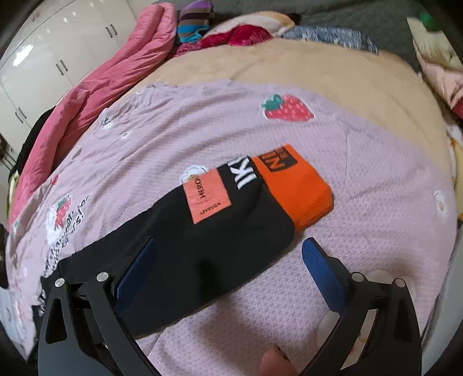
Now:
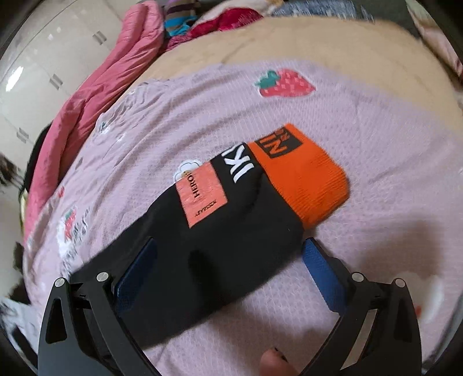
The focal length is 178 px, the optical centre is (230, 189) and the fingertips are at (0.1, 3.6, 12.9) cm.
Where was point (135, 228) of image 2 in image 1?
[138, 224]
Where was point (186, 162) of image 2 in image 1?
[193, 167]
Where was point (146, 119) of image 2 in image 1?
[155, 122]
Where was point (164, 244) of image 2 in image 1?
[166, 241]
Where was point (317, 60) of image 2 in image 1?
[318, 90]
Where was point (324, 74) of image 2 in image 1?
[323, 103]
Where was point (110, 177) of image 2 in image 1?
[114, 171]
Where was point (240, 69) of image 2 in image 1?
[249, 89]
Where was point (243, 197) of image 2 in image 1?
[245, 201]
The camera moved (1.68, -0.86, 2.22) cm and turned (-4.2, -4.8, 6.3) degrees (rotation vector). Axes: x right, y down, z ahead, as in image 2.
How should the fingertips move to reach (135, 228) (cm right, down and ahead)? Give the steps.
Same point in image 1: (138, 224)
Lens distortion: large, but it has little effect on this depth
Corrected for the turn = (138, 224) rotated by (4.2, 4.8, -6.3) degrees = (161, 218)
Parallax in x = 161 − 135 = 26 px
Pixels from centre = 161 − 230 = -69 px
Depth = (focal length × move right − pixels from centre × move ahead) ÷ parallax = (178 × 1.68 − (-69) × 2.22) ÷ 26 = (299.04 − (-153.18)) ÷ 26 = 452.22 ÷ 26 = 17.4 cm
Right of the camera ≈ -10.5 cm
Down from the camera ≈ 4.3 cm
Offset = (right, down, depth) − fingertips = (-10.5, 4.3, 17.4) − (0.1, 3.6, 12.9) = (-10.6, 0.7, 4.5) cm
Is that point where the fingertips would close? no
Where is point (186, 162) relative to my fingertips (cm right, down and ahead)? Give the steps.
Same point in image 1: (193, 167)
Lens distortion: small
Corrected for the turn = (193, 167) rotated by (4.2, 4.8, -6.3) degrees = (205, 157)
Parallax in x = 205 − 186 = 19 px
Pixels from centre = 205 − 230 = -25 px
Depth = (focal length × move right − pixels from centre × move ahead) ÷ parallax = (178 × 1.68 − (-25) × 2.22) ÷ 19 = (299.04 − (-55.5)) ÷ 19 = 354.54 ÷ 19 = 18.7 cm
Right of the camera ≈ -4.7 cm
Down from the camera ≈ -3.0 cm
Offset = (right, down, depth) − fingertips = (-4.7, -3.0, 18.7) − (0.1, 3.6, 12.9) = (-4.8, -6.6, 5.8) cm
Is that point where the fingertips would close? no
